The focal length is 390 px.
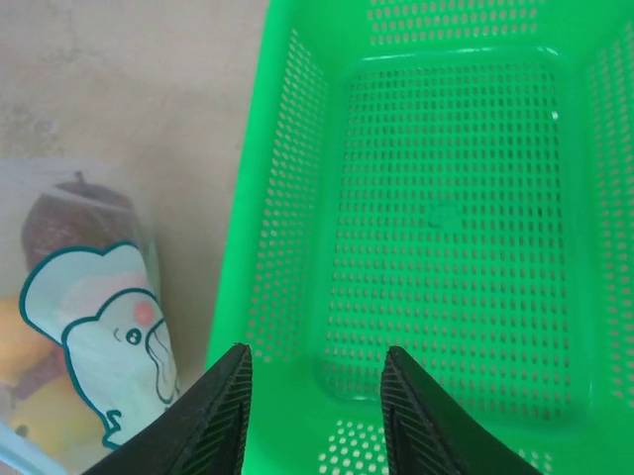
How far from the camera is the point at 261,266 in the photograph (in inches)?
9.99

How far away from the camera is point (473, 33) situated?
326 millimetres

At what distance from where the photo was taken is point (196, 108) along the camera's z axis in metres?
0.403

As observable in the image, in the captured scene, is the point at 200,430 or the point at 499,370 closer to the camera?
the point at 200,430

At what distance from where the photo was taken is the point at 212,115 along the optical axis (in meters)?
0.396

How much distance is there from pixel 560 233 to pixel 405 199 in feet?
0.376

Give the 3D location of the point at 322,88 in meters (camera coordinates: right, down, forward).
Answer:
(0.007, -0.127, 0.336)

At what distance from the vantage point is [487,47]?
334mm

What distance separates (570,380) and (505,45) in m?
0.269

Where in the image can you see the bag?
(94,317)

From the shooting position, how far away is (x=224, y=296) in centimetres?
23.4

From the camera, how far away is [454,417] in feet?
0.213

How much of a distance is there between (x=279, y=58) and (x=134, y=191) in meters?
0.212

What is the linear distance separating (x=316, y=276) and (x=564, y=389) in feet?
0.617

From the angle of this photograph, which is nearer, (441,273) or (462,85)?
(441,273)

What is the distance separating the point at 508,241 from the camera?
0.951 ft

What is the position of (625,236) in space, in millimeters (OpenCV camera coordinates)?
(195, 1, 243)

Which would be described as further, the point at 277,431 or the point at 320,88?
the point at 320,88
